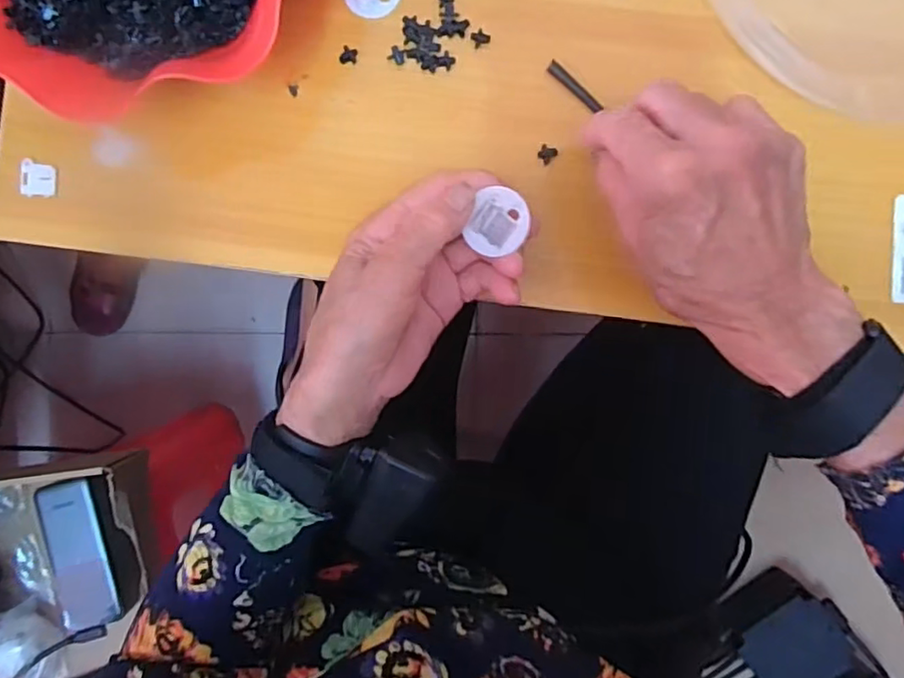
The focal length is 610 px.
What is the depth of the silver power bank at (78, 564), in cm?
52.9
